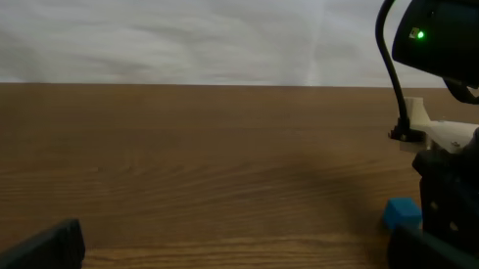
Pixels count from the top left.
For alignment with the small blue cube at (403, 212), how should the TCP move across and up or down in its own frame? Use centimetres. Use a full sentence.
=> The sideways and vertical offset from the gripper's axis to the small blue cube at (403, 212) is 16.3 centimetres right and 15.2 centimetres down.
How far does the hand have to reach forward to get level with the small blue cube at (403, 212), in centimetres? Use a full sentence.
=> The fingertips would draw even with the small blue cube at (403, 212) after a forward move of 18.9 centimetres.
